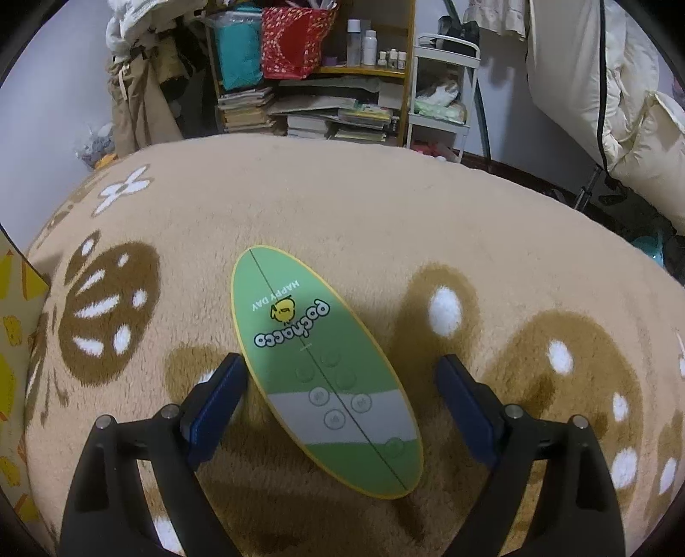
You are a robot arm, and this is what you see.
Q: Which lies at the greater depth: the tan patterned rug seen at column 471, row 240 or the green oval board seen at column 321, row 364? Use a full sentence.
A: Between the green oval board seen at column 321, row 364 and the tan patterned rug seen at column 471, row 240, the one that lies farther from the camera is the tan patterned rug.
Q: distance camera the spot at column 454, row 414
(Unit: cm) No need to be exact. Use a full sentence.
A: The distance between the lens and the spot at column 454, row 414 is 9 cm.
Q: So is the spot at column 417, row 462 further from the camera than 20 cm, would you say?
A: No
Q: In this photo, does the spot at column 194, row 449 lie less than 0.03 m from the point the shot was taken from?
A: No
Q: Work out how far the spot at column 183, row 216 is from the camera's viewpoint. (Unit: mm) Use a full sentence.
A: The z-distance from the camera to the spot at column 183, row 216 is 179 mm.
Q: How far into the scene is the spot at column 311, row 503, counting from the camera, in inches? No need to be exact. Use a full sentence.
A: The camera is separated from the spot at column 311, row 503 by 3 in.
